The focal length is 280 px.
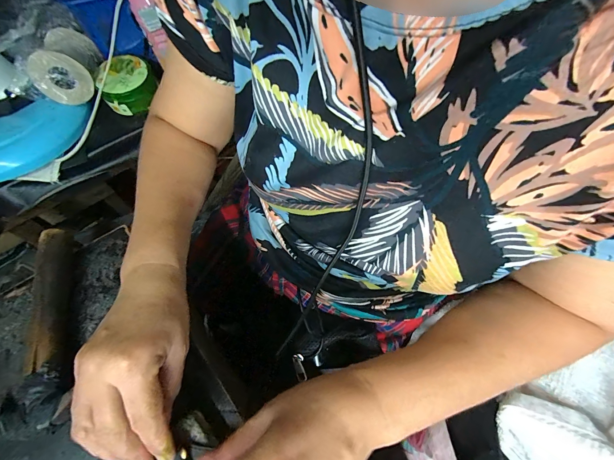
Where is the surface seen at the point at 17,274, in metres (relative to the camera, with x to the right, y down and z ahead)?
(-0.789, 0.120, 0.765)

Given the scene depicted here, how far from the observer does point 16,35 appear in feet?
1.564

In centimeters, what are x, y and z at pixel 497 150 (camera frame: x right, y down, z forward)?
(10.5, -4.4, 15.3)

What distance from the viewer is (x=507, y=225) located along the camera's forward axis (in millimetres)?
177

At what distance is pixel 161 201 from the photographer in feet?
0.911

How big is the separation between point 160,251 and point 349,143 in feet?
0.607

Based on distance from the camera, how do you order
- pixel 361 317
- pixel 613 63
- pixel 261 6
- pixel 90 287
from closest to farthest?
pixel 613 63
pixel 261 6
pixel 90 287
pixel 361 317

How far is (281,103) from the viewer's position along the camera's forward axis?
0.205 metres

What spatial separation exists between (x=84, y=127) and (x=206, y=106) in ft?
1.238

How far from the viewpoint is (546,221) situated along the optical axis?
0.534 ft

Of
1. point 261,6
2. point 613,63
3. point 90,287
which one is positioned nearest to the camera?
point 613,63

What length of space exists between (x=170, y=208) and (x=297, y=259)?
0.149 meters

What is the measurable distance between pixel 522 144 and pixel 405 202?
0.077 metres

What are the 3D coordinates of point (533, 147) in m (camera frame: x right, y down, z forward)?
(0.118, -0.043, 0.146)

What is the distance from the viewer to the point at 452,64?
0.450 feet

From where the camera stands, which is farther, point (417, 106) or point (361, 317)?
point (361, 317)

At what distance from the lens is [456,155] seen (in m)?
0.166

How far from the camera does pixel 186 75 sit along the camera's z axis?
0.259 metres

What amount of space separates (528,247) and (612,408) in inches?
8.67

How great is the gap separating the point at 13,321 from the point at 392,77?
404mm

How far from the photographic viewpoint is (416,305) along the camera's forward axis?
0.351m

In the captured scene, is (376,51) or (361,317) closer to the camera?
(376,51)
